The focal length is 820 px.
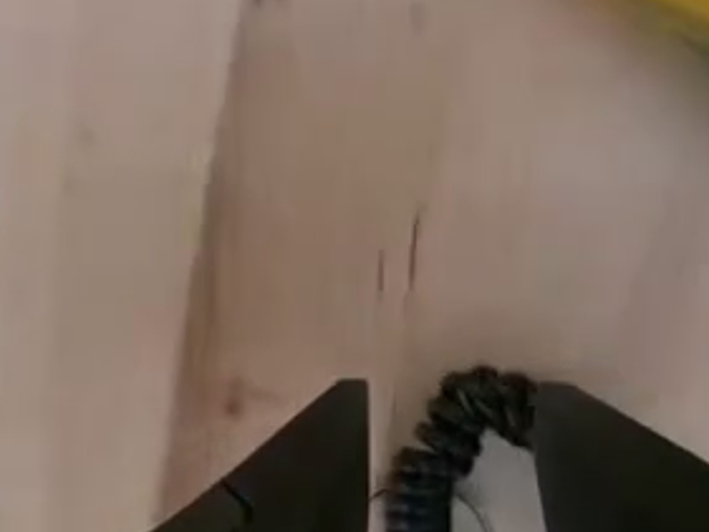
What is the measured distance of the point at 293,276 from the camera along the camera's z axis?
12.0cm

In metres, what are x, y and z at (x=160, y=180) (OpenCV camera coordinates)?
(-0.027, -0.012, 0.117)

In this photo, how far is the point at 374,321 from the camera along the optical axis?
4.80 inches

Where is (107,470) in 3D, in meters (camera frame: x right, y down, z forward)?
(-0.038, 0.031, 0.125)

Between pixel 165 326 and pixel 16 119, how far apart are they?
0.035 m

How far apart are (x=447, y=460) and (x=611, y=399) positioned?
0.090 feet

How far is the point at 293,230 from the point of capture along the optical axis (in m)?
0.119

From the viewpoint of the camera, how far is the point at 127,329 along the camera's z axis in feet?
0.397

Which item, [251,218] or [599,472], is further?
[251,218]

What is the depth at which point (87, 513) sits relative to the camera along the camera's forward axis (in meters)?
0.127

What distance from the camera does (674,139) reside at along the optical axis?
0.386 feet

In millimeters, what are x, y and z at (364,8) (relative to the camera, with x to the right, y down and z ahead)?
(1, -35, 113)

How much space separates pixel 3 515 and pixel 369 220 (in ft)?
0.238

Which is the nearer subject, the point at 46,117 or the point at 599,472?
the point at 599,472

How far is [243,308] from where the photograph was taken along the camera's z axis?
121mm

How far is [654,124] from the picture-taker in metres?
0.117

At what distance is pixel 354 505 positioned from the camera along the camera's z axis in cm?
8.8

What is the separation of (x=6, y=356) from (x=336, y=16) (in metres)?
0.069

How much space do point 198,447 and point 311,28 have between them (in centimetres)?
6.4

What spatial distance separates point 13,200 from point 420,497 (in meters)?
0.073

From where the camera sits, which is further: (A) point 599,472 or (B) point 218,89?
(B) point 218,89
